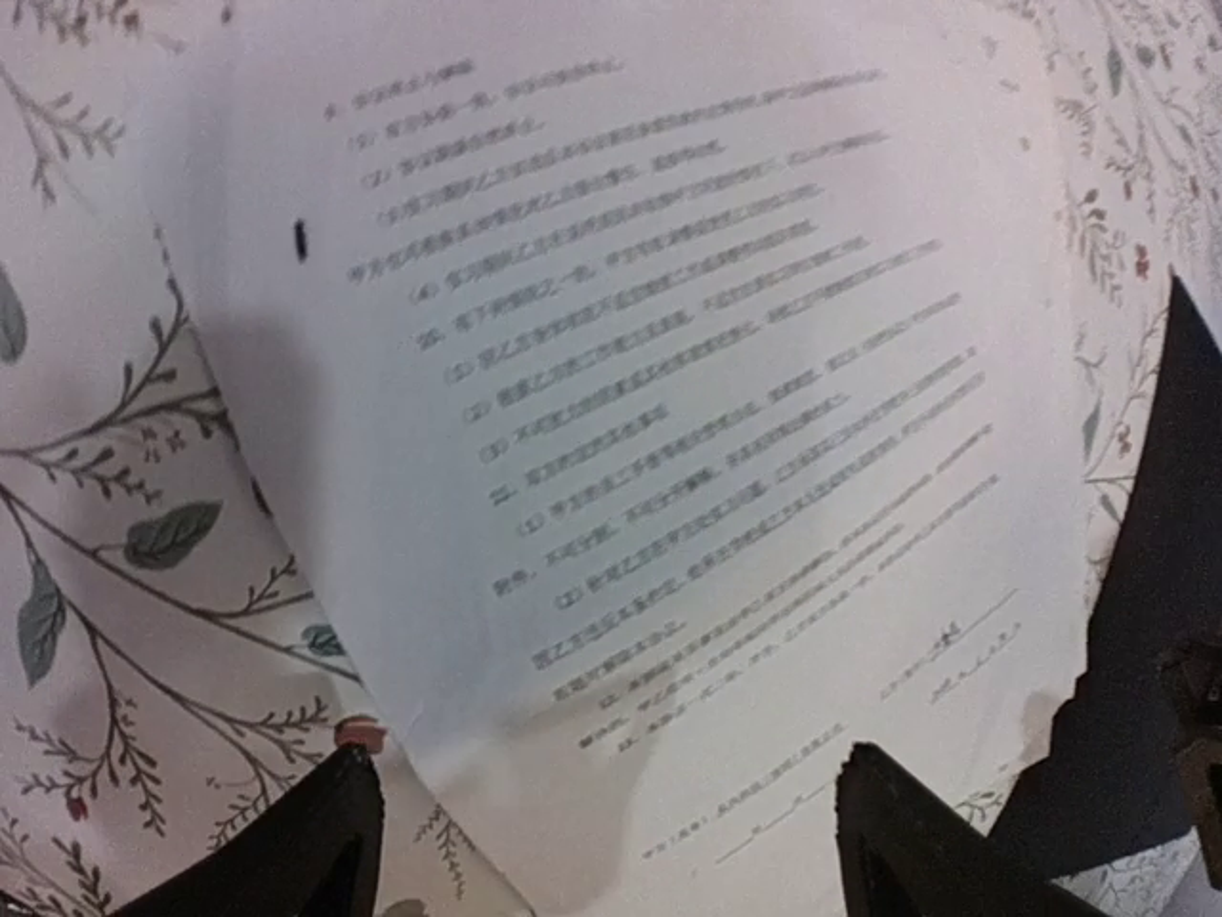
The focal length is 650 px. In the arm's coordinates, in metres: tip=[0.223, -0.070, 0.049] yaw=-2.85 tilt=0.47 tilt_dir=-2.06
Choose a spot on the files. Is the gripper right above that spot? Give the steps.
Files: pixel (669, 421)
Going straight down, the gripper lands at: (538, 672)
Error right in the image ≈ 0.029 m
Error up in the image ≈ 0.053 m
Image right, in the arm's axes = (cos(yaw), sin(yaw)) = (cos(-2.85), sin(-2.85)) = (-0.958, -0.287)
Image up, in the arm's axes = (-sin(yaw), cos(yaw)) = (0.287, -0.958)
Move = error right × image right + error up × image up = 0.029 × (-0.958, -0.287) + 0.053 × (0.287, -0.958) = (-0.013, -0.059) m
New position = tip + move = (0.223, -0.070) + (-0.013, -0.059) = (0.210, -0.129) m
Length of the move = √((-0.013)² + (-0.059)²) = 0.060 m
Lined up (within 0.02 m)? 0.060 ≥ 0.02, so no
